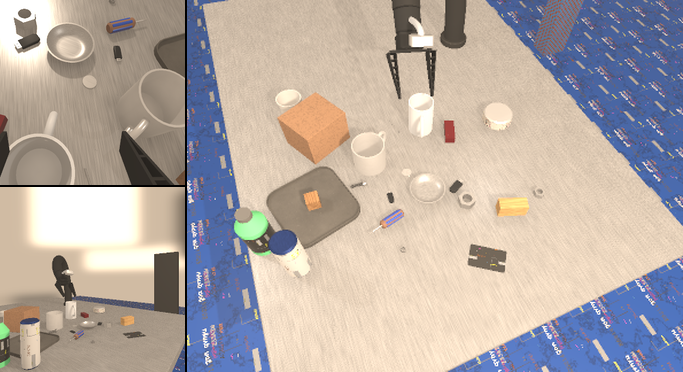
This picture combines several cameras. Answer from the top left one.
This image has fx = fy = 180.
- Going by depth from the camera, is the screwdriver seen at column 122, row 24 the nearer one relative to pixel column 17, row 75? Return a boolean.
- False
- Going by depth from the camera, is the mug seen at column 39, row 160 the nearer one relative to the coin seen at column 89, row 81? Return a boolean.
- True
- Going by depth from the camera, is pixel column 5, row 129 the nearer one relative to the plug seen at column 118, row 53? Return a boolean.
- True
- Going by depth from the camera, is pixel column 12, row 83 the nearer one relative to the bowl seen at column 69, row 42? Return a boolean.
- True
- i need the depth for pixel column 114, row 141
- Pixel column 114, row 141 sits about 281 millimetres away.
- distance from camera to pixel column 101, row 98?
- Its depth is about 307 millimetres.
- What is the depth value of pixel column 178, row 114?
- The depth is 282 millimetres.
